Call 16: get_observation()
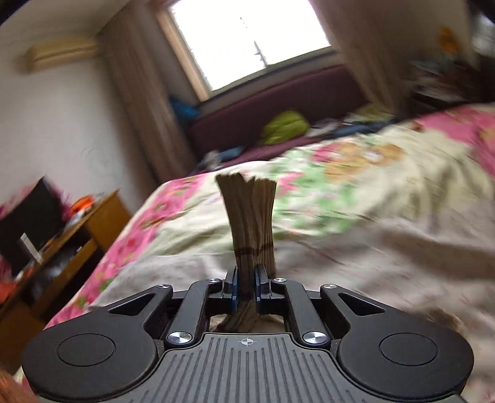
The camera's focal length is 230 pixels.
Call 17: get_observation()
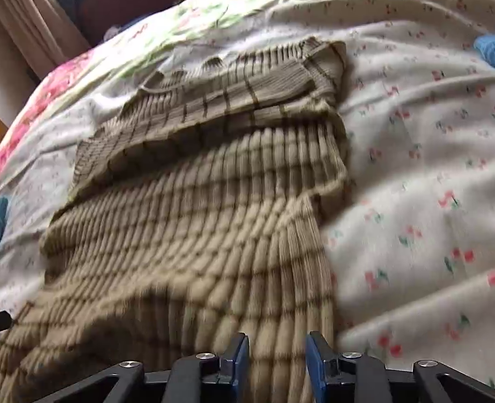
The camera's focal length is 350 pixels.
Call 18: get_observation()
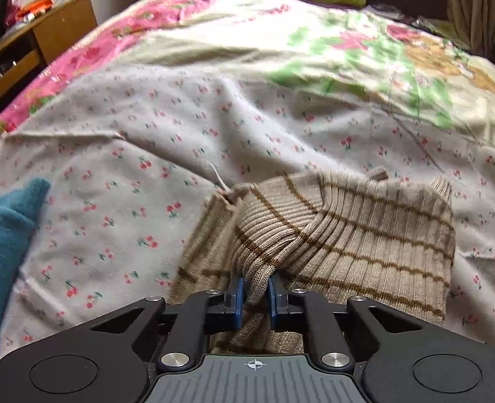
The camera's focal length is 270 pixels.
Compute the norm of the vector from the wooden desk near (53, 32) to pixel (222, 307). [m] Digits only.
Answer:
1.36
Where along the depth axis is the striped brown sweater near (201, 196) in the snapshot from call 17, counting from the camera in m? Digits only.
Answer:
0.30
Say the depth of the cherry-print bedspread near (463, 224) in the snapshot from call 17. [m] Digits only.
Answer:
0.17
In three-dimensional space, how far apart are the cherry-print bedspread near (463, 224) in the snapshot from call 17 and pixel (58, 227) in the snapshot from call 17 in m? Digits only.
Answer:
0.41
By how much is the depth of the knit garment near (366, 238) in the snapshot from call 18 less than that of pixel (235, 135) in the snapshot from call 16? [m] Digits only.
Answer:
1.87
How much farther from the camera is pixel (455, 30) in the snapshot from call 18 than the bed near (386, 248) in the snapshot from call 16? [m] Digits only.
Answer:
0.66
